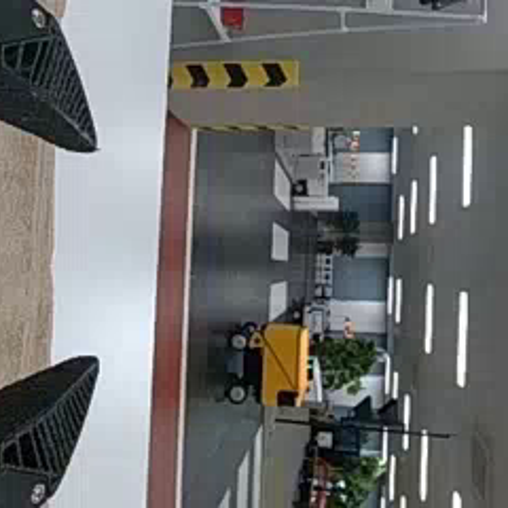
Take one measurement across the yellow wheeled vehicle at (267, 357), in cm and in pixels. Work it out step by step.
Physical size ~ 73.6 cm
Opposite edges: (267, 324), (267, 405)
Size in pixels = 405 - 324 = 81 px
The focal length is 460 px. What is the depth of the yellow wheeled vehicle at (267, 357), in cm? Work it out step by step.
Distance from the camera = focal length * physical size / size in pixels = 460 * 73.6 / 81 = 418.0 cm
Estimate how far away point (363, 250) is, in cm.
1408.2
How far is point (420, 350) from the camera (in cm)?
939.8
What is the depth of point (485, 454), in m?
5.049
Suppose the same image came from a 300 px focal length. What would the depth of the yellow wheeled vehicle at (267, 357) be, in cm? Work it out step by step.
Distance from the camera = focal length * physical size / size in pixels = 300 * 73.6 / 81 = 272.6 cm
